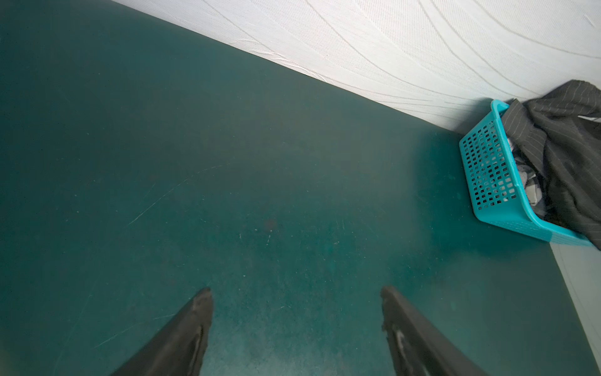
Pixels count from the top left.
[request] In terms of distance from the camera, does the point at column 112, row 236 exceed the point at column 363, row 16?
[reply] no
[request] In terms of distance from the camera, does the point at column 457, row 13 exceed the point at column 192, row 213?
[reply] yes
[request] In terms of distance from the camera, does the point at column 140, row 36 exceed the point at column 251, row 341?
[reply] yes
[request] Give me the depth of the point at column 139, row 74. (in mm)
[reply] 302 millimetres
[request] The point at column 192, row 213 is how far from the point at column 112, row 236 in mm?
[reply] 80 millimetres
